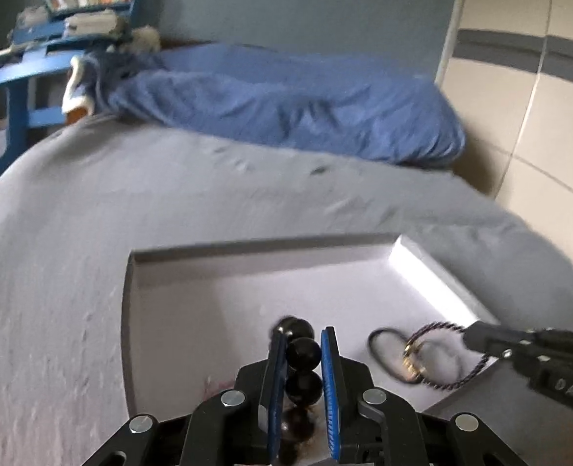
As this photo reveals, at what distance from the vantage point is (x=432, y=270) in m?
0.299

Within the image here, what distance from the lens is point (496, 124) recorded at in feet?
4.285

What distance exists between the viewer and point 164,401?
0.508 feet

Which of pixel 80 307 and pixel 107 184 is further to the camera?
pixel 107 184

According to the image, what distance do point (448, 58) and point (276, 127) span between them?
1.631 m

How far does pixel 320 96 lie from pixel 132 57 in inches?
29.39

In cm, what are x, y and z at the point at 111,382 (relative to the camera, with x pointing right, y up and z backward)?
(-11.7, -9.4, -15.6)

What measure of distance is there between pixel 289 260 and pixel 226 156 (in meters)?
0.412

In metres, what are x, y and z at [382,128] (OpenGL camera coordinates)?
(0.313, 0.355, -0.934)

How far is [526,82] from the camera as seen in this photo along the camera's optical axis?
106.7cm

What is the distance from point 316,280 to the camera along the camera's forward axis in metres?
0.291

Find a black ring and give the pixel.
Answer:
[386, 353]

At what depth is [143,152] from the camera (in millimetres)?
578

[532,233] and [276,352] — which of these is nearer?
[276,352]

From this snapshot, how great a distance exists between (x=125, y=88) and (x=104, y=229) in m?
0.690

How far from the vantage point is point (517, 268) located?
428mm

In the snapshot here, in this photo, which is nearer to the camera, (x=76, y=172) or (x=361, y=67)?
(x=76, y=172)

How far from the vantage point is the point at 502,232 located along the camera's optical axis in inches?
22.74
